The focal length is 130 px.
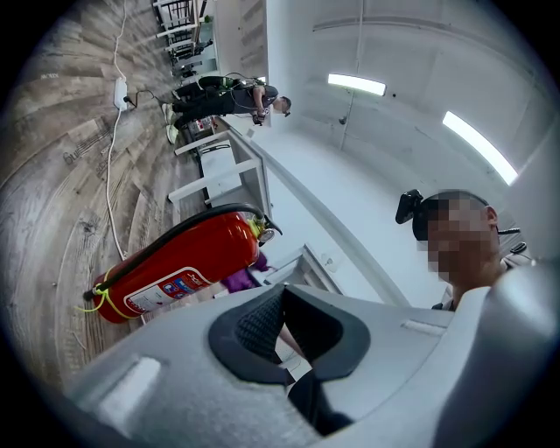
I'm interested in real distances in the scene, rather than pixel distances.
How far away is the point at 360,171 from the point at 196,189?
2600 mm

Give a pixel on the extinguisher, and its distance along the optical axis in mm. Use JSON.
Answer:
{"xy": [179, 268], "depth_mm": 175}

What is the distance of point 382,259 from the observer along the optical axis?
1281 millimetres

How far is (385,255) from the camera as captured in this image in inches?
51.27

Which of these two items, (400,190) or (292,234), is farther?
(400,190)

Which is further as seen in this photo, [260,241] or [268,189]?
[268,189]

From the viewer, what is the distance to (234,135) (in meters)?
1.247

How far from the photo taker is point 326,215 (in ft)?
5.740

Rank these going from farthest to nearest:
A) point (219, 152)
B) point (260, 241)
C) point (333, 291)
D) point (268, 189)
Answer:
point (219, 152)
point (268, 189)
point (333, 291)
point (260, 241)

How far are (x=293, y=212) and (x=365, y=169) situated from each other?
1774 millimetres

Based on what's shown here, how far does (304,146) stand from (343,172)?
1153mm

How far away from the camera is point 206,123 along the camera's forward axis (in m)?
2.116

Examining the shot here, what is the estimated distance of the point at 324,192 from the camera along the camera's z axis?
1.887 m

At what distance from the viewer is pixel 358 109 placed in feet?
6.195

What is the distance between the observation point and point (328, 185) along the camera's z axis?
1980 millimetres

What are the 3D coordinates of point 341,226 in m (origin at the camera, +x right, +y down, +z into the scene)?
(0.735, 0.061, 1.566)

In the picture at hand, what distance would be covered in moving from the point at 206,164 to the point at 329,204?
2806mm

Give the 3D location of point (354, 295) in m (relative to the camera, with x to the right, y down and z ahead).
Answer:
(0.766, 0.786, 1.198)
